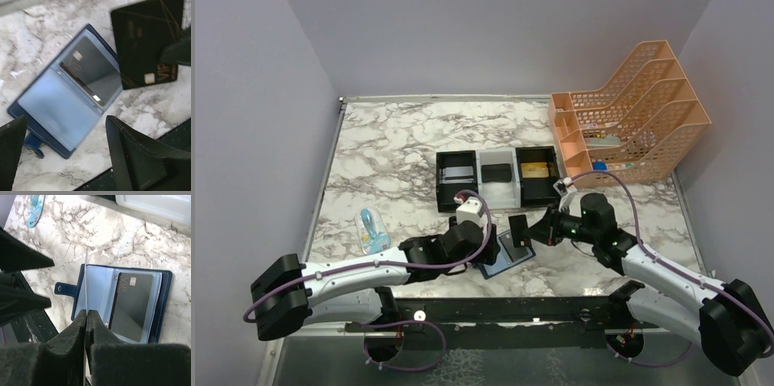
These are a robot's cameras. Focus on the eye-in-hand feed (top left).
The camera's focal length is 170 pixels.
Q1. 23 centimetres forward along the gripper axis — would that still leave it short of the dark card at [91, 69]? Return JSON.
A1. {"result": false}

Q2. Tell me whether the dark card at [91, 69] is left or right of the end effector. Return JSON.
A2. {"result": "right"}

